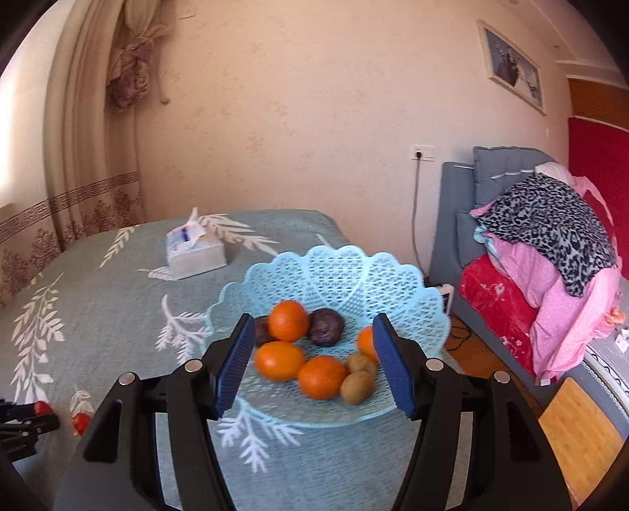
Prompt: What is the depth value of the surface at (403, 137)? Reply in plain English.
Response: That's 45.5 inches.

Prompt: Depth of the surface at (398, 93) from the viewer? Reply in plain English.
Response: Its depth is about 41.0 inches.

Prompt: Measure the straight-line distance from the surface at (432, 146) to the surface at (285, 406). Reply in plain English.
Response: It's about 58.9 inches.

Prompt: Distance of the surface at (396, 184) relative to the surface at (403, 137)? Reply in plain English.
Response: Straight line: 10.8 inches.

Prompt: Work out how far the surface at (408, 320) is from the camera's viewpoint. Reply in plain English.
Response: Maybe 8.7 inches.

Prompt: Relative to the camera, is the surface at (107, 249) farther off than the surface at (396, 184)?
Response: No.

